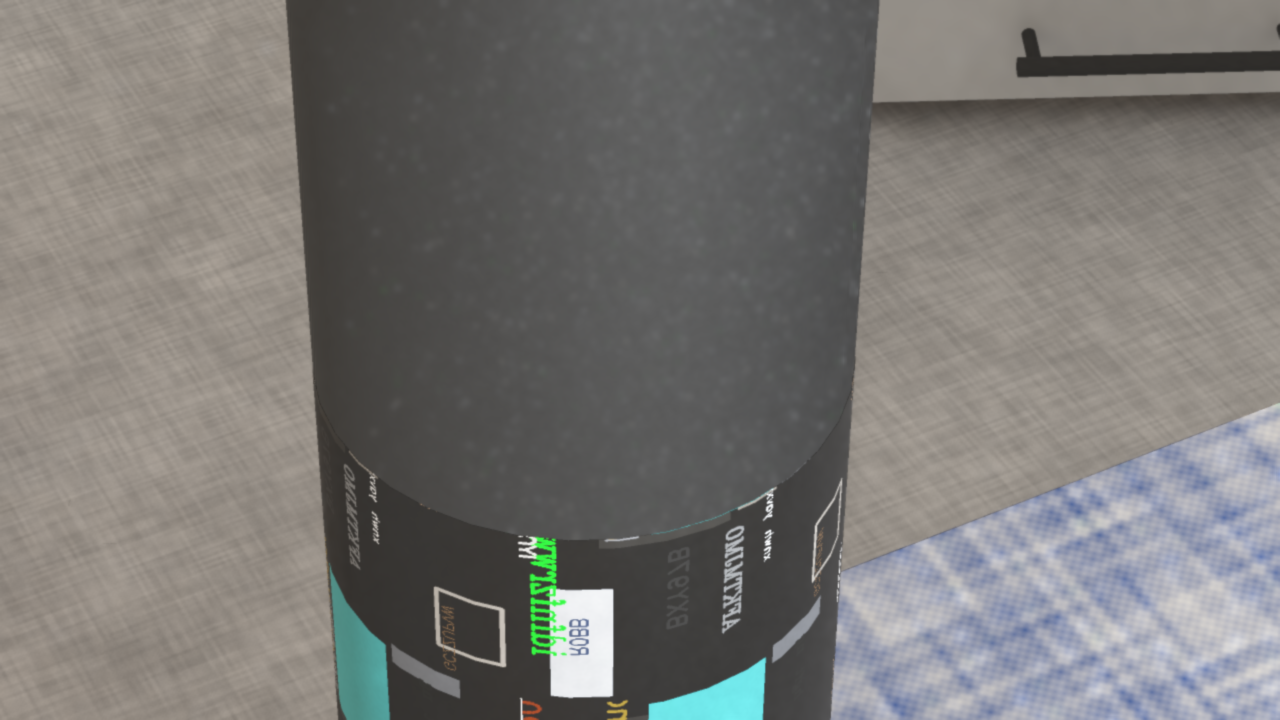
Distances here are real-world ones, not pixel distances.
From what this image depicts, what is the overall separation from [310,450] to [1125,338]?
0.427 m

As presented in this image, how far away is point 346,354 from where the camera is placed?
521 millimetres

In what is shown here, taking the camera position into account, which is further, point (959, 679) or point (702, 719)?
point (959, 679)

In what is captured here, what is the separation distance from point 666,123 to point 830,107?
30 millimetres

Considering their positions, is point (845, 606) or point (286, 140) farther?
point (286, 140)

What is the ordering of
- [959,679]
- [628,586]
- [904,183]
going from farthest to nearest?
[904,183] → [959,679] → [628,586]

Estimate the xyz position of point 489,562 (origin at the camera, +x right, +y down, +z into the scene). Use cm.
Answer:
(-2.3, 3.1, 52.7)

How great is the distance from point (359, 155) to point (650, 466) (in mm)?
66

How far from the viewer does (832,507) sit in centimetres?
55.4

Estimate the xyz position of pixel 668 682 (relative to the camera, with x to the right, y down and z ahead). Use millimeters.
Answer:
(5, 52, 545)

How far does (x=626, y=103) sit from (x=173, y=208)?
4.600 ft

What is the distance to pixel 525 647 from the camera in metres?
0.538

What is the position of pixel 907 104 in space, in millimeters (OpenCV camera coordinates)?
(151, -144, 1922)

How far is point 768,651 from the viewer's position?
55.5 centimetres

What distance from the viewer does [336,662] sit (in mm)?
588

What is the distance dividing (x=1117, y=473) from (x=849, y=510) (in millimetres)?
922

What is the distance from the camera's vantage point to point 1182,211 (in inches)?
72.96

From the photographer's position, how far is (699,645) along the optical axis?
54.3 centimetres

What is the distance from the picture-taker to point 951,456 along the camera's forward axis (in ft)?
5.601

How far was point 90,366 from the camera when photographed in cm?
175.1

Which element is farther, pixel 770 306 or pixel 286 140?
pixel 286 140

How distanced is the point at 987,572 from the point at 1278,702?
0.225 ft

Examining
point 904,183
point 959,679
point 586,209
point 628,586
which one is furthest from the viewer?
point 904,183
